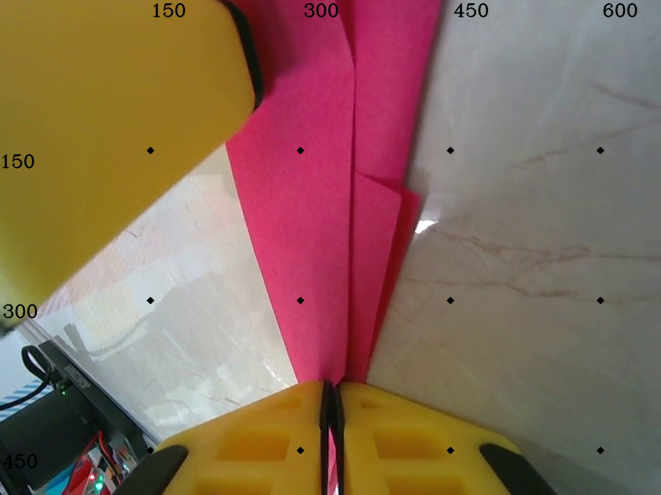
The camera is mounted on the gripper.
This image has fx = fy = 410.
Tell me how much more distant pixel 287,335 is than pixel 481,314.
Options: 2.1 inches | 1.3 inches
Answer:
1.3 inches
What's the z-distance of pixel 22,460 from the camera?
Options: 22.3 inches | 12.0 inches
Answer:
12.0 inches
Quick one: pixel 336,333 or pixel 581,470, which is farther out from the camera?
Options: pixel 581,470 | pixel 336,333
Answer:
pixel 336,333
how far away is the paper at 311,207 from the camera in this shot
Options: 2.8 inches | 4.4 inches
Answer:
2.8 inches
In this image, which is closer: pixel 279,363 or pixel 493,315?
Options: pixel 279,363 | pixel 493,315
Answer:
pixel 493,315
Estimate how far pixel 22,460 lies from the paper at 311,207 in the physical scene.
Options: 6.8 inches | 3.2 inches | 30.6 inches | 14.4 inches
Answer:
14.4 inches
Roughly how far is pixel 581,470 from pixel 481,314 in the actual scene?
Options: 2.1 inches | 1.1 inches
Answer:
1.1 inches
